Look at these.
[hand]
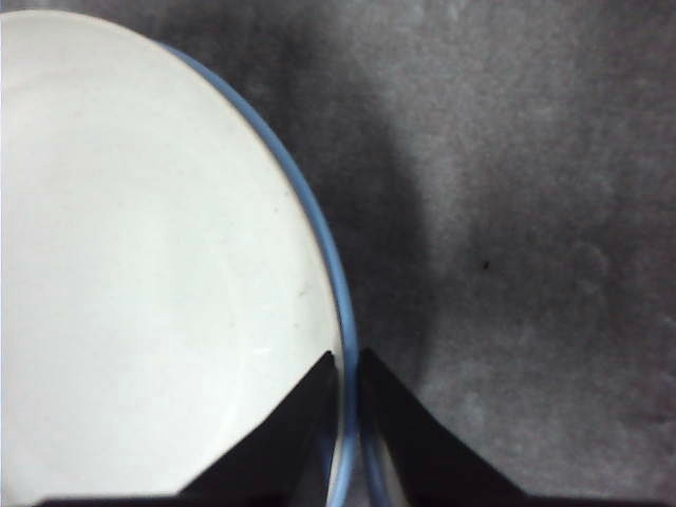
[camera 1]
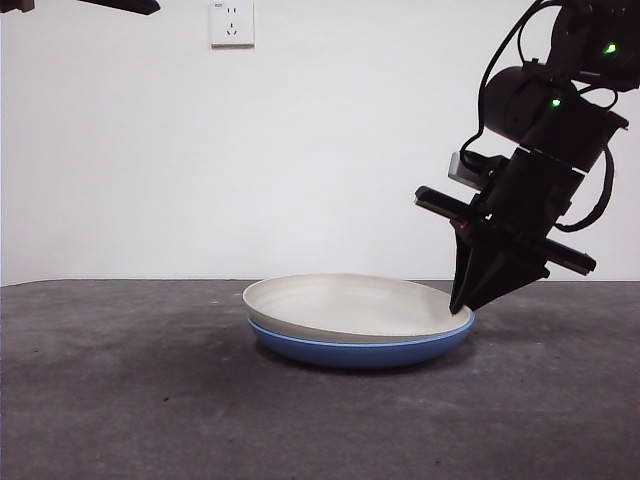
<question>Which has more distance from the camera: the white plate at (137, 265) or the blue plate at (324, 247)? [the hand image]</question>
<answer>white plate</answer>
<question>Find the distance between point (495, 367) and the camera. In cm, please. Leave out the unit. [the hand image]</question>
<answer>13</answer>
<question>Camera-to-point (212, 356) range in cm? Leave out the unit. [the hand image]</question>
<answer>16</answer>
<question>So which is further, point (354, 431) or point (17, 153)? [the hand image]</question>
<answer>point (17, 153)</answer>
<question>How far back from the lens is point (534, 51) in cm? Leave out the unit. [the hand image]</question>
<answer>13</answer>
